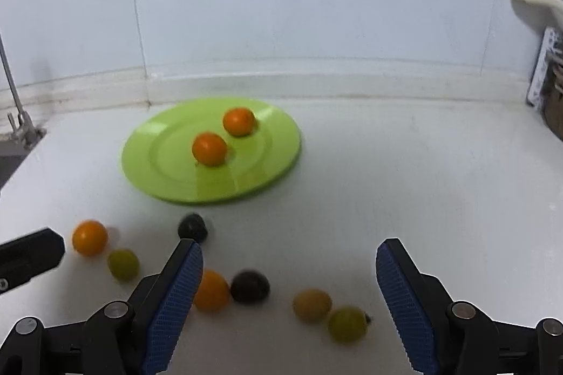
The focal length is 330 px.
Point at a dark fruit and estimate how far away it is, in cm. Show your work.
Location: (250, 288)
Endpoints: (230, 287), (270, 287)
Apparent size = 270 - 230 = 40 px
Physical size ≈ 2.9 cm
Distance = focal length · physical size / apparent size = 330 · 2.9 / 40 = 23.9 cm
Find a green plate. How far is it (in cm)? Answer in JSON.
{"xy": [160, 164], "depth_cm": 37.7}
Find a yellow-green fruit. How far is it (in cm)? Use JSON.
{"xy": [348, 322], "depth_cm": 20.3}
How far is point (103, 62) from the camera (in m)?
0.485
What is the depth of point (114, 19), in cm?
44.5
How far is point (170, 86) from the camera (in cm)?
50.5
